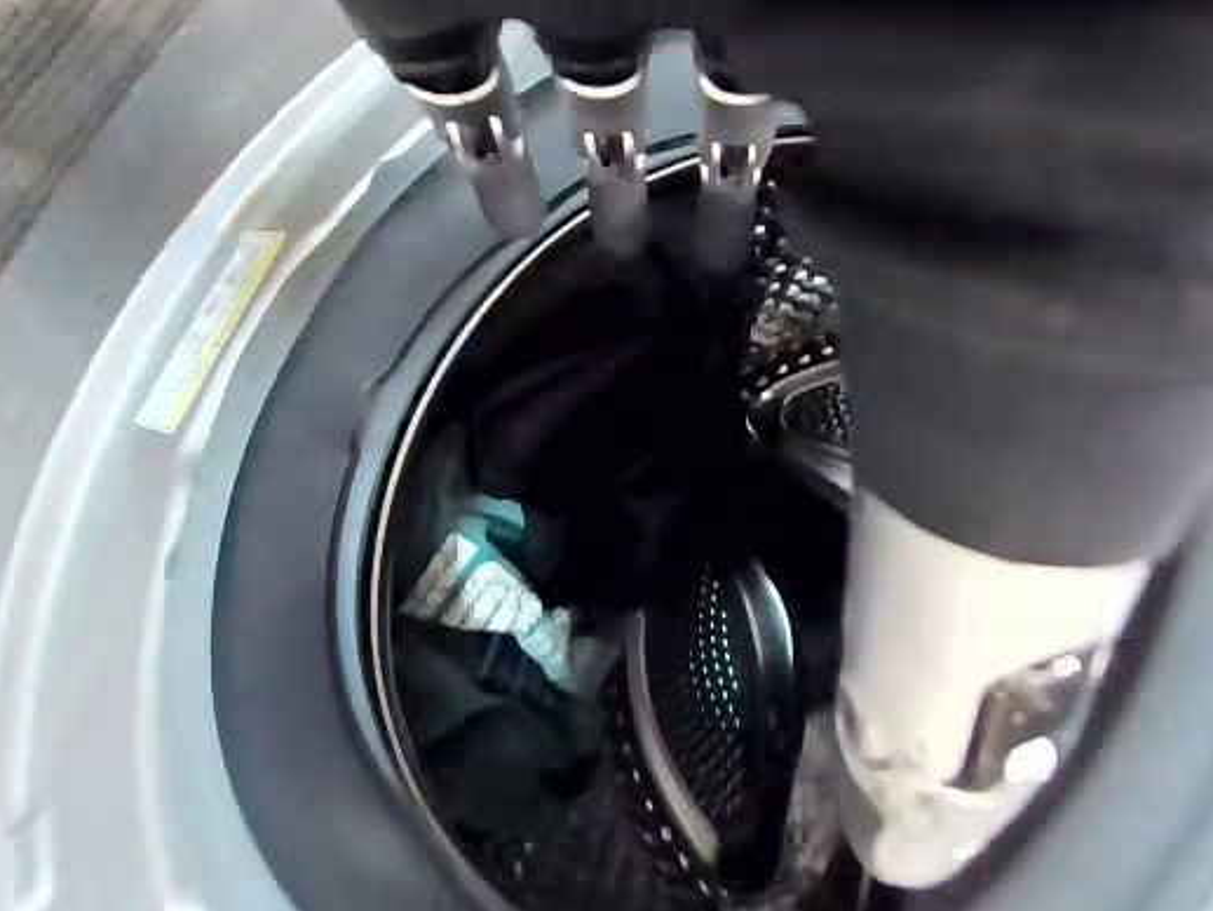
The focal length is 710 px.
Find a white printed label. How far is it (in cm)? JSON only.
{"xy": [181, 379], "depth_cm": 25.4}
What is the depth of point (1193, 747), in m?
0.138
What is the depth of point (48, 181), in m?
0.416
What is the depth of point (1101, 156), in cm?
4.9
